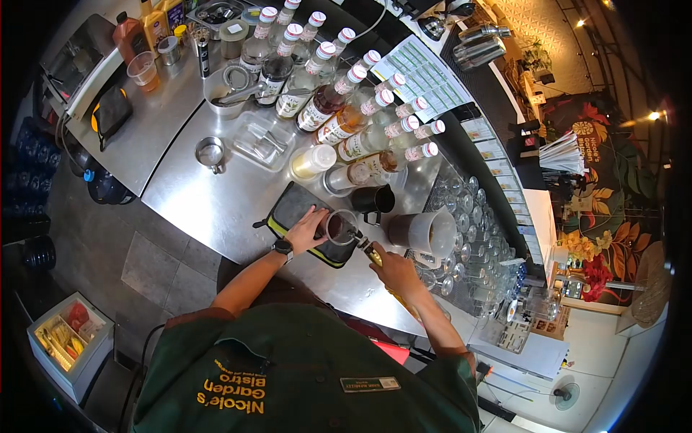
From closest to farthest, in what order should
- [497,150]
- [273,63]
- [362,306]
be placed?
[273,63] → [497,150] → [362,306]

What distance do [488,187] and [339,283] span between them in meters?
1.09

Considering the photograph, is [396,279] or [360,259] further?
[360,259]

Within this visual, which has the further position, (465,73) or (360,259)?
(360,259)

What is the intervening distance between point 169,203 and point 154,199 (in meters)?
0.05

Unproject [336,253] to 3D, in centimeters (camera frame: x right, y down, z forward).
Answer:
(-1.4, 11.1, 67.6)

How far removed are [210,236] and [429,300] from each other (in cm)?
54.7

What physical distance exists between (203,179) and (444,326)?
0.68m

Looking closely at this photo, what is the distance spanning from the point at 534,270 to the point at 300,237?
4.950 ft

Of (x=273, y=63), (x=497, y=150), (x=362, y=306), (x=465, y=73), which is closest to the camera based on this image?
(x=273, y=63)

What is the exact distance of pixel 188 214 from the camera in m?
0.48

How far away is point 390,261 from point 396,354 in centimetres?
64.1

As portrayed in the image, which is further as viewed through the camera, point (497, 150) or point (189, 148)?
point (497, 150)

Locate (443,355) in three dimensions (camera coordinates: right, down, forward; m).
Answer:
(0.216, 0.294, 0.367)

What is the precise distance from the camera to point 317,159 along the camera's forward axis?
0.49m

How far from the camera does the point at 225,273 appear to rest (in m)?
0.58

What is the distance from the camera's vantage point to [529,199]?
1.03m

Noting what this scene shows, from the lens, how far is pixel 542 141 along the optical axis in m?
0.51

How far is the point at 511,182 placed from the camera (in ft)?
2.01

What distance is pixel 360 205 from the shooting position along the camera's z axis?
70.3cm

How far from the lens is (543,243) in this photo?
36.95 inches

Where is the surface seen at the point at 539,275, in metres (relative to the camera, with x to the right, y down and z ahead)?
(1.343, 0.392, 1.005)

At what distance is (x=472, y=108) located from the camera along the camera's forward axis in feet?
1.55
